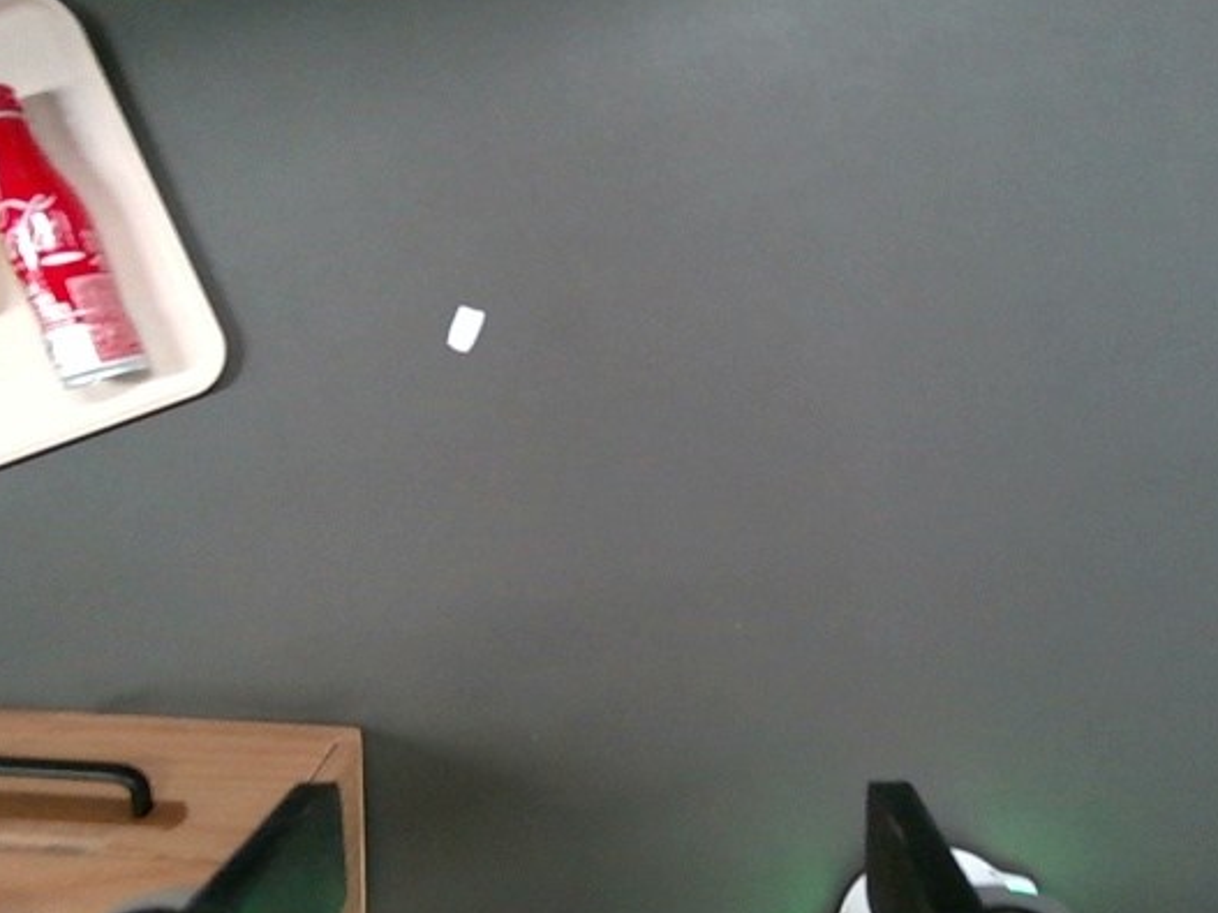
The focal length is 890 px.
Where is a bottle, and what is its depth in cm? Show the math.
Pixel: (42, 220)
Endpoints: (7, 249), (88, 215)
Apparent span = sqrt((88 - 7)**2 + (249 - 215)**2) = 88 px
Physical span ~ 5.4 cm
Depth = focal length * physical span / apparent span = 890 * 5.4 / 88 = 54.6 cm
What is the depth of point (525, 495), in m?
0.62
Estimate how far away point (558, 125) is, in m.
0.57
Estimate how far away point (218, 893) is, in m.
0.11
